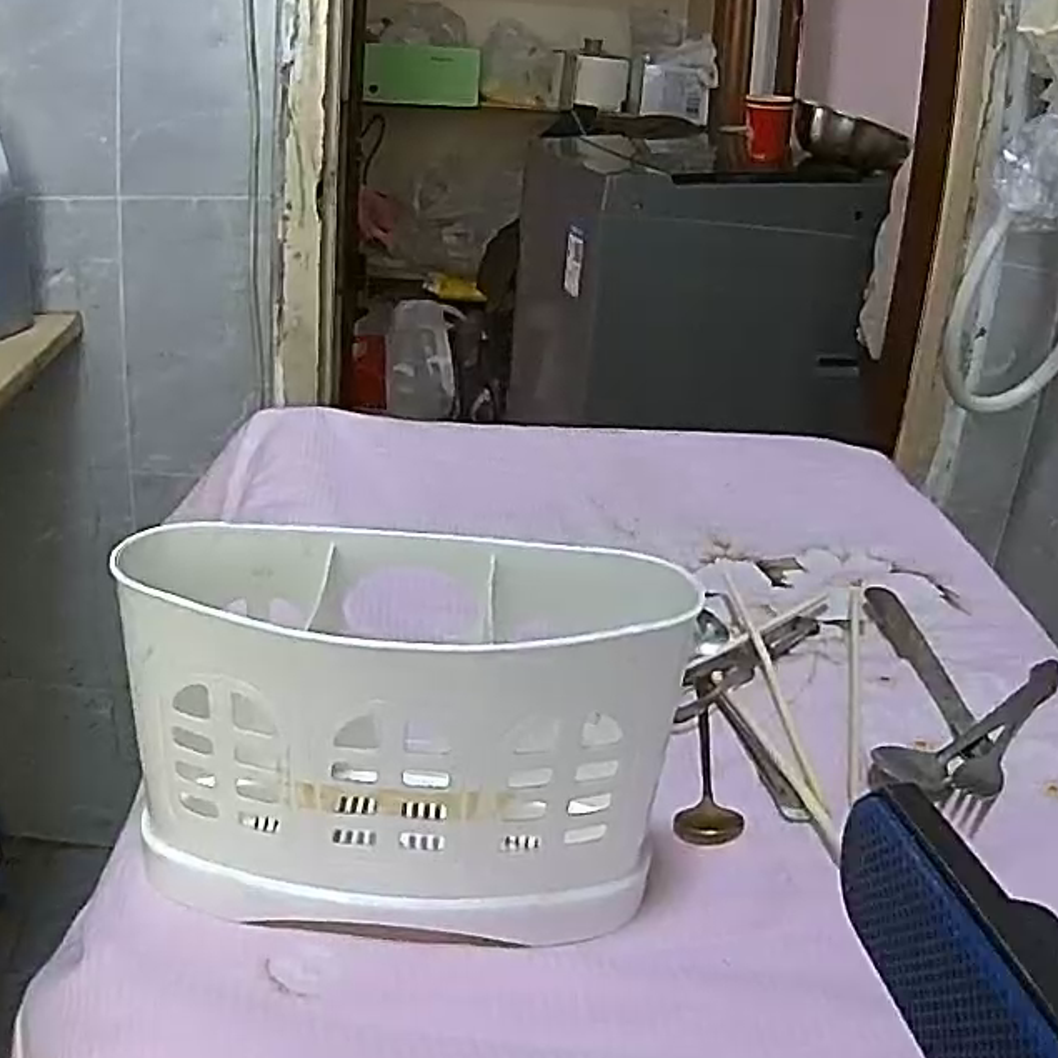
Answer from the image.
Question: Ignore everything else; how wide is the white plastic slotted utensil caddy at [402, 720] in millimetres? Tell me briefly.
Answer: 175mm wide.

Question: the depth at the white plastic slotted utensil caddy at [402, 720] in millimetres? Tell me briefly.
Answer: It's roughly 302mm from the lens.

